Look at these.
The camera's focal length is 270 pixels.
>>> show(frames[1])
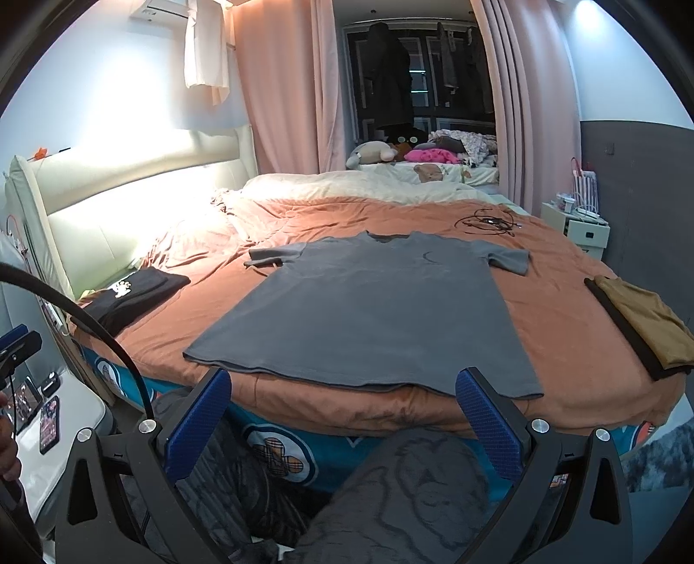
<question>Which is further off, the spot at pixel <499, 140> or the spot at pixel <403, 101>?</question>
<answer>The spot at pixel <403, 101></answer>
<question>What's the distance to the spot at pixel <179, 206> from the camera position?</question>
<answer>About 3.8 feet</answer>
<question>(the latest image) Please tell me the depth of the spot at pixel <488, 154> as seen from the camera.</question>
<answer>About 5.0 feet</answer>
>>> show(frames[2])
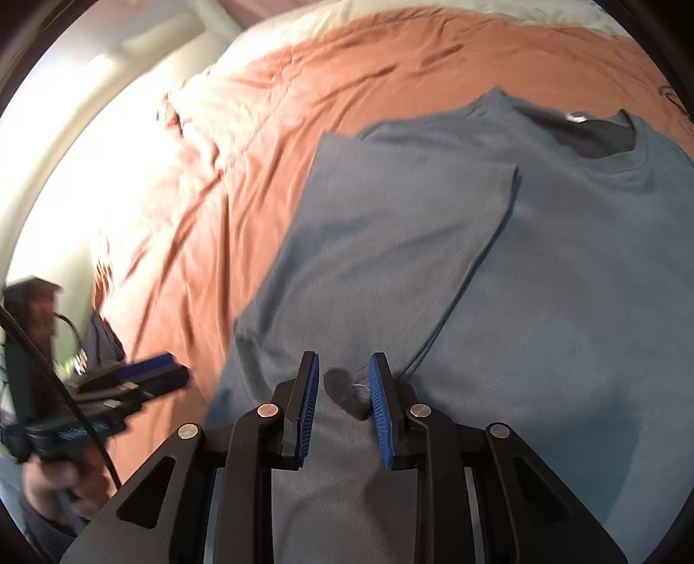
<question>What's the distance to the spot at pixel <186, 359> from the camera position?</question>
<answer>About 1.1 feet</answer>
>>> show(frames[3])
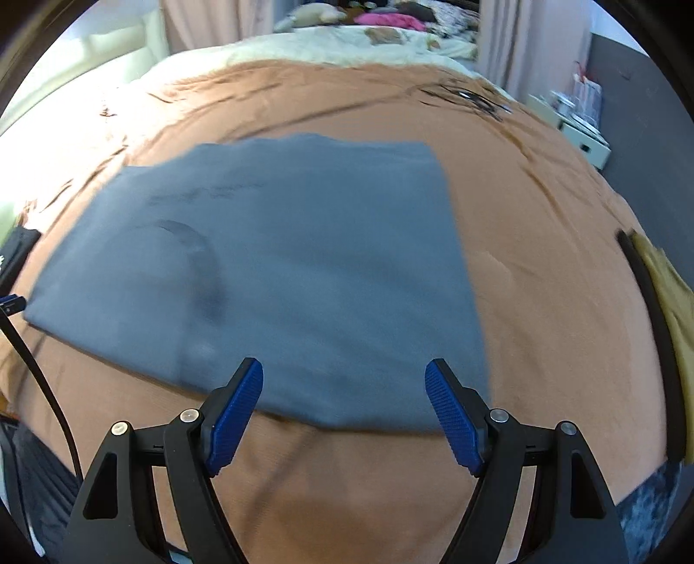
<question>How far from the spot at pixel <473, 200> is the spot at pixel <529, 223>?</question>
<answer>About 0.3 feet</answer>
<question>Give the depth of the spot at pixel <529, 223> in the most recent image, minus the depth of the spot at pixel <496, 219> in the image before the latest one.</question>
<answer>0.5 feet</answer>
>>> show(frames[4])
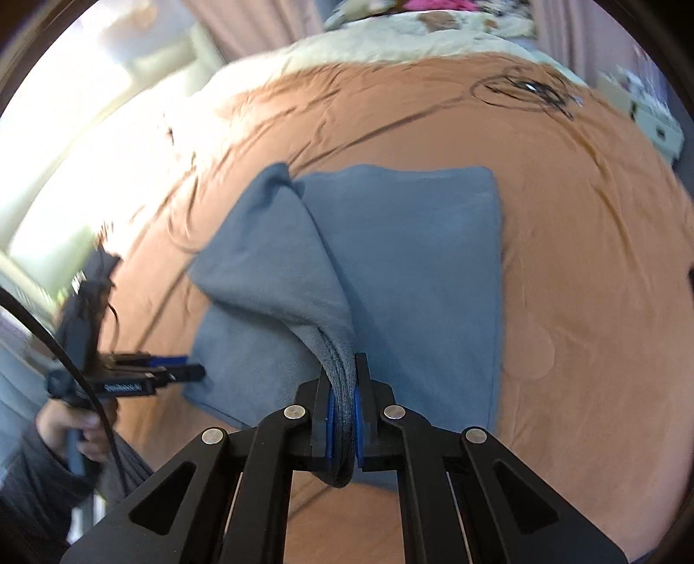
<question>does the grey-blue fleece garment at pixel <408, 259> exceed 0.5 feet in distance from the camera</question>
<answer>Yes</answer>
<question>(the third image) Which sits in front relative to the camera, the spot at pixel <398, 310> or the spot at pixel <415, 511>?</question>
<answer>The spot at pixel <415, 511></answer>
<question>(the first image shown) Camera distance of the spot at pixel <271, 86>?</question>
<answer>About 5.1 feet</answer>
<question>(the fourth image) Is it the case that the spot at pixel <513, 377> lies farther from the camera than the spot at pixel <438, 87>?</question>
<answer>No</answer>
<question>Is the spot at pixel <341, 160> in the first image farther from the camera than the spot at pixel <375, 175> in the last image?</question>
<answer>Yes</answer>
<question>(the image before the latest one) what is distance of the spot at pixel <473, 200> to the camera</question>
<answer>About 1.0 feet</answer>
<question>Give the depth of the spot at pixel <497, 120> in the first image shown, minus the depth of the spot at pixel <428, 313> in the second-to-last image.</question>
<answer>3.8 feet</answer>
